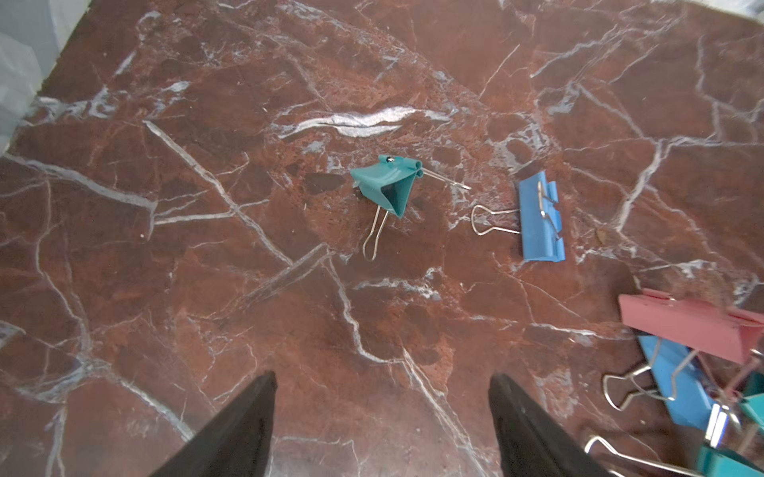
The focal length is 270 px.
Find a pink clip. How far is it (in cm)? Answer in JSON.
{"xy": [688, 322], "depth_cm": 14.3}
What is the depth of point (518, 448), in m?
0.076
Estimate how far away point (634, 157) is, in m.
0.200
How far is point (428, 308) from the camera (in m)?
0.171
